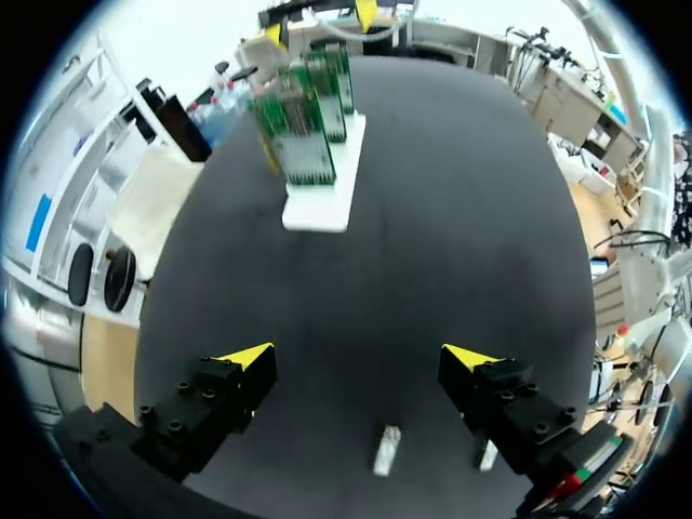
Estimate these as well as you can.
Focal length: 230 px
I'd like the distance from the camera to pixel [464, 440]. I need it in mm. 158 mm
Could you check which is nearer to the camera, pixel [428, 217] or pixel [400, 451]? pixel [400, 451]
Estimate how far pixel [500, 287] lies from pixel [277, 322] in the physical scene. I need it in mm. 243 mm
